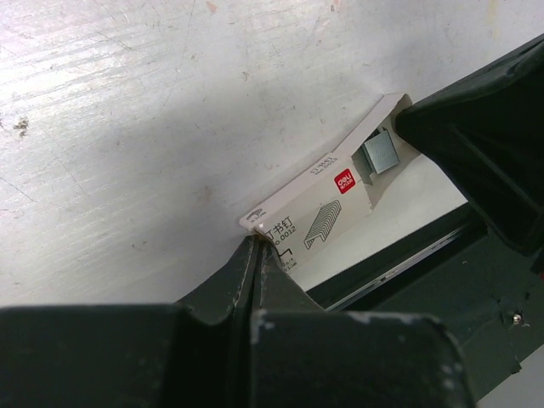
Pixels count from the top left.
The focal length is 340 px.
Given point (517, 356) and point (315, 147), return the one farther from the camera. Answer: point (517, 356)
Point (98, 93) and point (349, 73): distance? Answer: 105 millimetres
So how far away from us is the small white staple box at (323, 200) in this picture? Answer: 141 millimetres
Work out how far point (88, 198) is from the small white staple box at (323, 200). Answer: 92 millimetres
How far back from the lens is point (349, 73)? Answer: 152 millimetres
